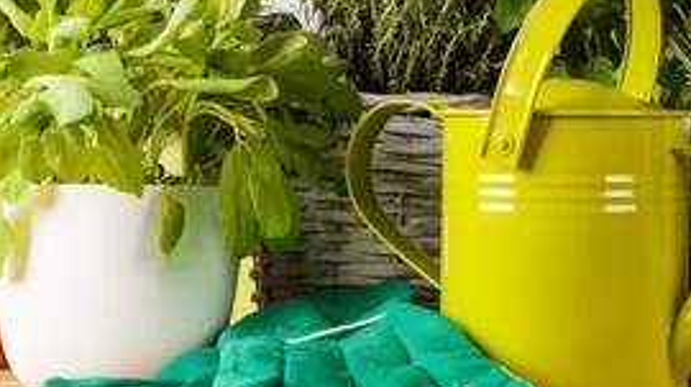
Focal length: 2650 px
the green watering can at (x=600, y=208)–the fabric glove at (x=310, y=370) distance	0.15 metres
